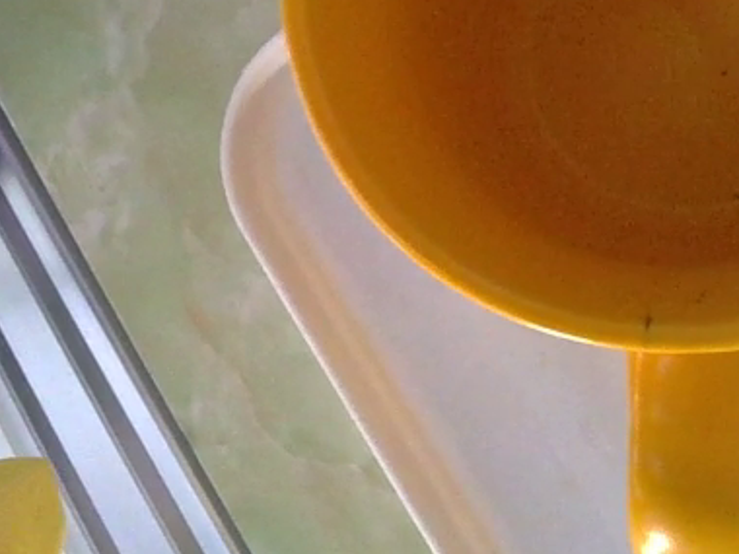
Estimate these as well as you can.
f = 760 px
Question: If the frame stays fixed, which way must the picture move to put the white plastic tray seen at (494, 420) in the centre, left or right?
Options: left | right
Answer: left

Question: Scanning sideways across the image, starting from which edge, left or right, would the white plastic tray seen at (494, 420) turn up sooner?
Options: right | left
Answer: right

